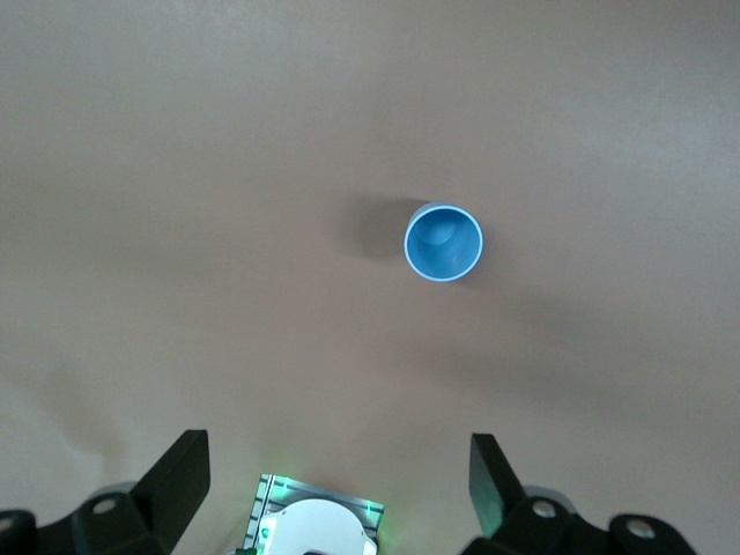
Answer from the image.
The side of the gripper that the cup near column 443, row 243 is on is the right.
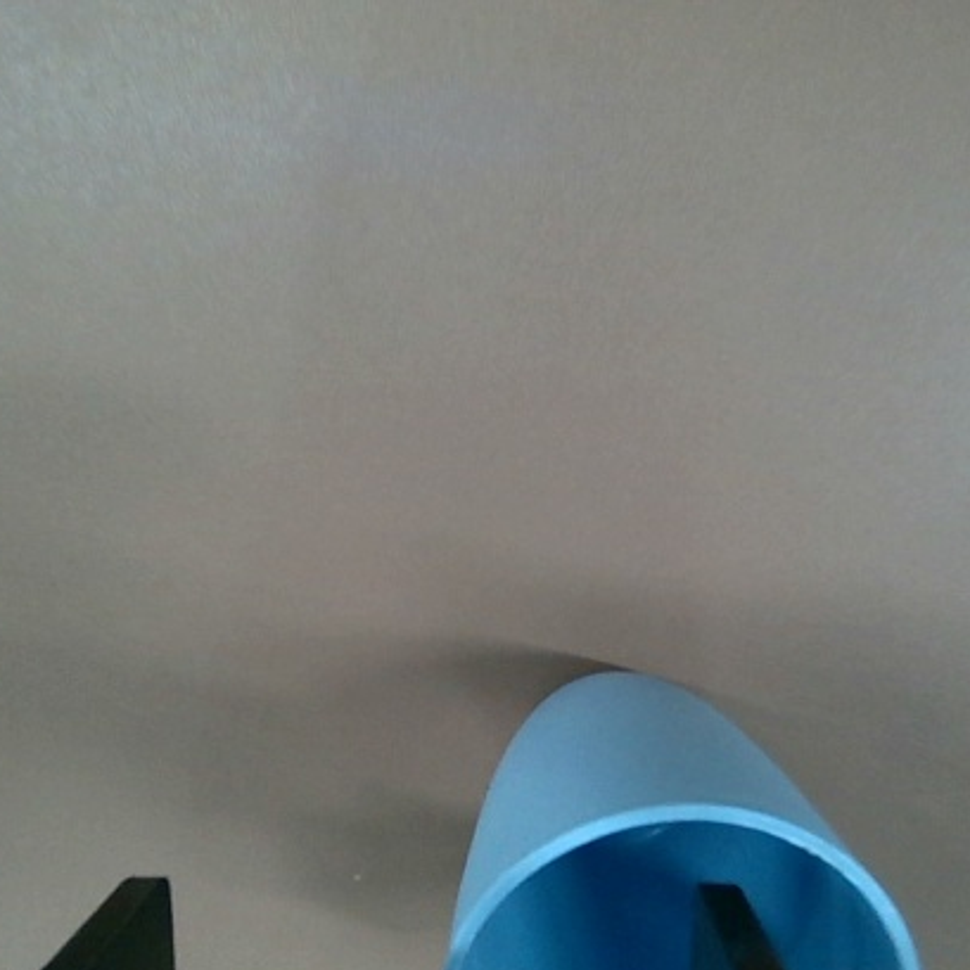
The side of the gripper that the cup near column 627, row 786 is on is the right.
